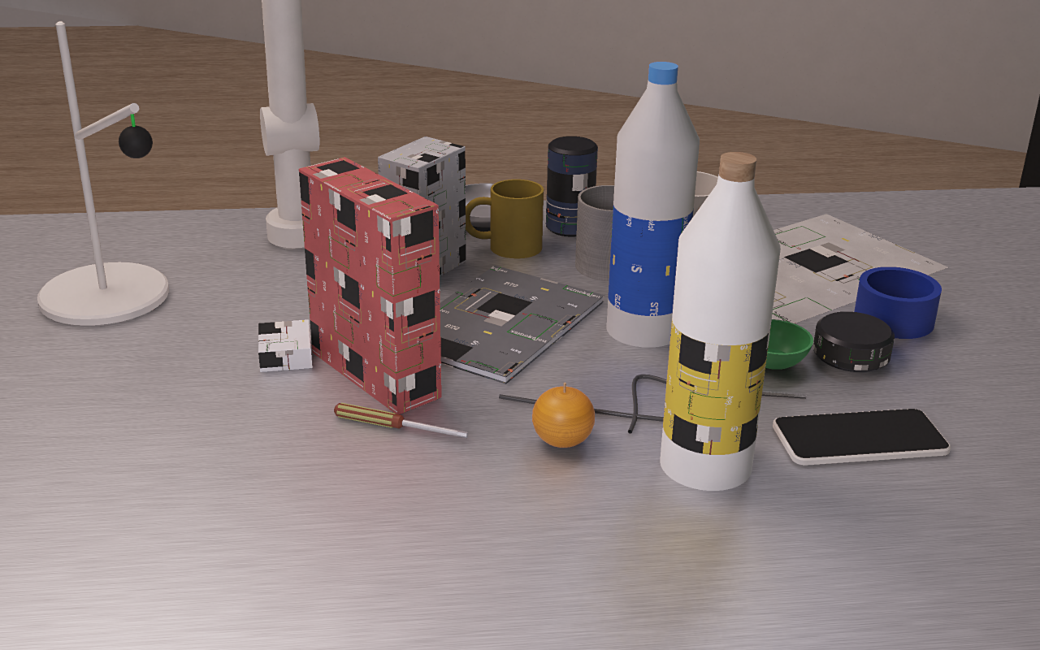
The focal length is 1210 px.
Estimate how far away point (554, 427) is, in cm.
115.6
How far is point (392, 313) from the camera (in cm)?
117.9
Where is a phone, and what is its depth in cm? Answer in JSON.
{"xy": [860, 436], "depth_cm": 119.7}
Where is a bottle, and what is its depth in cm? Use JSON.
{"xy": [720, 333], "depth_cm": 105.0}
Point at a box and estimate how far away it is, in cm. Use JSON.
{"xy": [373, 282], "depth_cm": 119.0}
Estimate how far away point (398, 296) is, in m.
1.17
